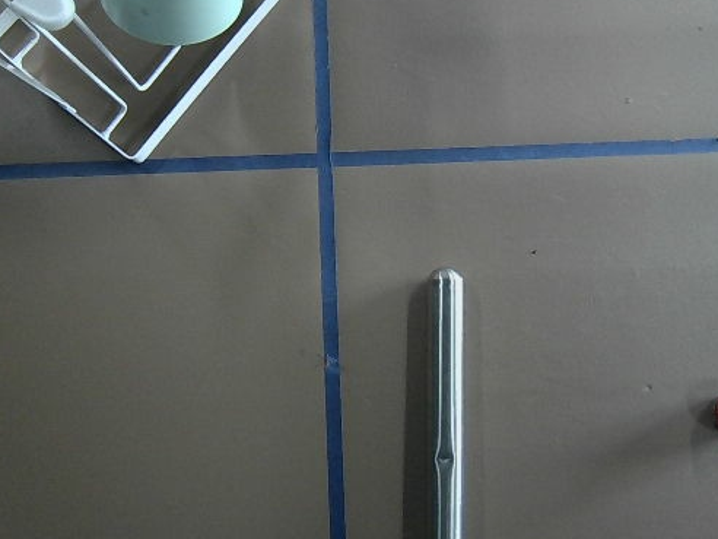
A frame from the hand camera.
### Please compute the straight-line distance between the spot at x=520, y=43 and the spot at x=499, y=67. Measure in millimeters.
22 millimeters

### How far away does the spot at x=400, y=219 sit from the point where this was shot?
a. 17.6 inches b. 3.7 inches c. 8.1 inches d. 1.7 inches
a.

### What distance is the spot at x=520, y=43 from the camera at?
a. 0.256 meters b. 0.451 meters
b.

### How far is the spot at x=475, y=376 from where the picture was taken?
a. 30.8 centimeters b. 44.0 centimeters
b.

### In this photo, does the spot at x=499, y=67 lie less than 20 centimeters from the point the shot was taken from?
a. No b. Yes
a.

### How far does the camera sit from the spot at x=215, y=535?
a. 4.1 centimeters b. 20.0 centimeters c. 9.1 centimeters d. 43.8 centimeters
d.

